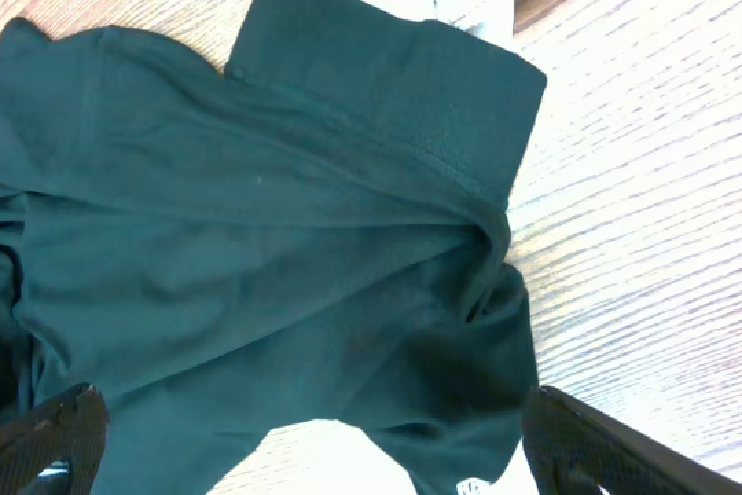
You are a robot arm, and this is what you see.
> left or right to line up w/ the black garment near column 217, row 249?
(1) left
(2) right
1
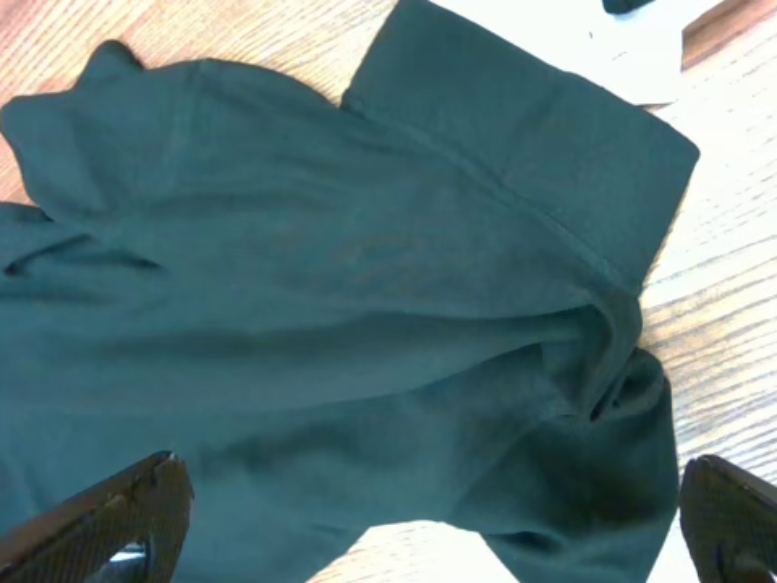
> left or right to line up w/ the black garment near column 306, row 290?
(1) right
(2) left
2
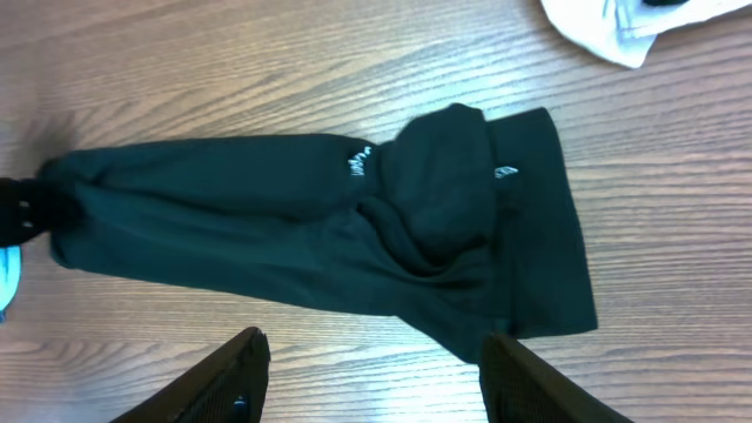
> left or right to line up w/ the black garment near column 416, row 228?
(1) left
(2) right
2
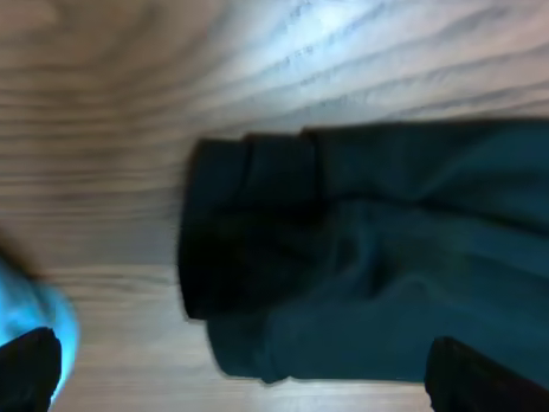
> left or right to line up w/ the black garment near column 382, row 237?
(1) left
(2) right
2
